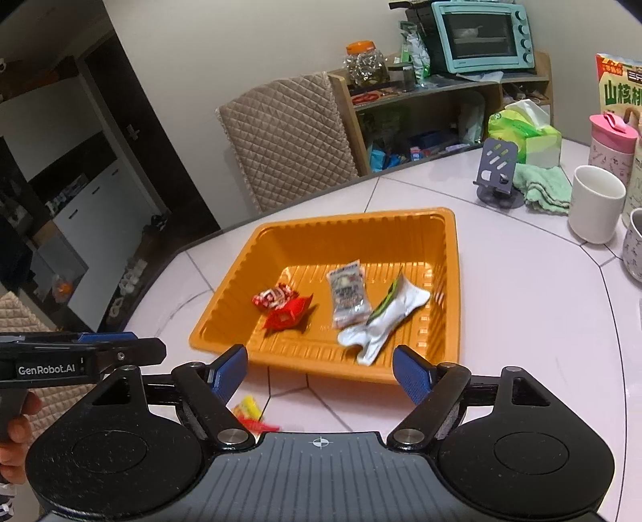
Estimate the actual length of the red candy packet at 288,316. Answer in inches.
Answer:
2.6 inches
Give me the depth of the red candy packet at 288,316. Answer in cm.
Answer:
35.0 centimeters
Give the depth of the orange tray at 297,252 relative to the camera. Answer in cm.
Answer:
43.5 centimeters
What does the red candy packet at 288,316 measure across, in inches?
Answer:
1.2 inches
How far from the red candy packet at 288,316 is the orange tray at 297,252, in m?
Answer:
0.117 meters
